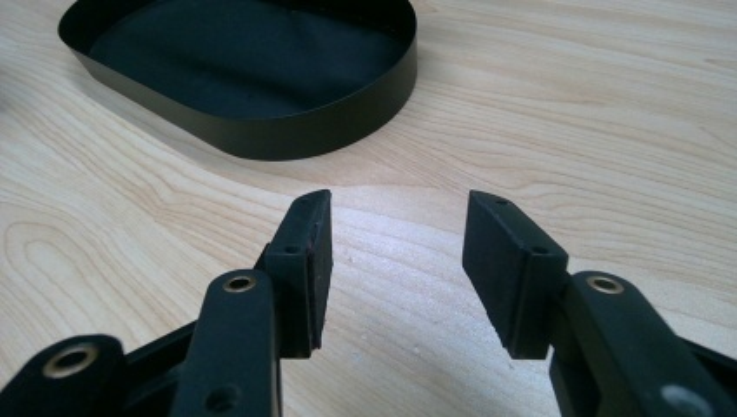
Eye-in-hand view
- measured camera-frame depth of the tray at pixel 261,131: 18.8cm
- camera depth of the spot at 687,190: 16.6cm
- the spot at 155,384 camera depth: 6.2cm
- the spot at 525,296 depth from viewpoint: 7.7cm
